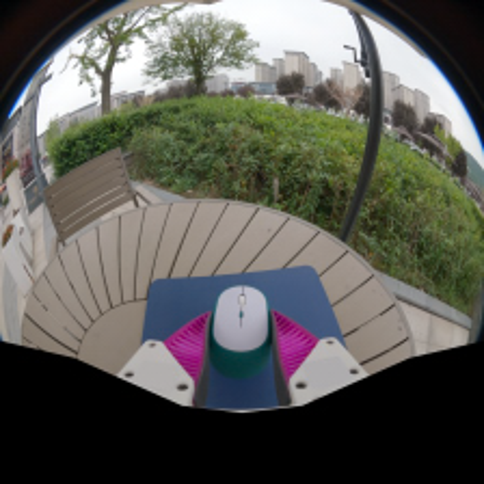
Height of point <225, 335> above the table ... 101 millimetres
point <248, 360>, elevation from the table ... 87 millimetres
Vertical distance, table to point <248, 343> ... 100 millimetres
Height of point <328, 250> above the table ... 0 millimetres
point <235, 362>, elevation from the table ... 85 millimetres
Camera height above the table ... 231 millimetres
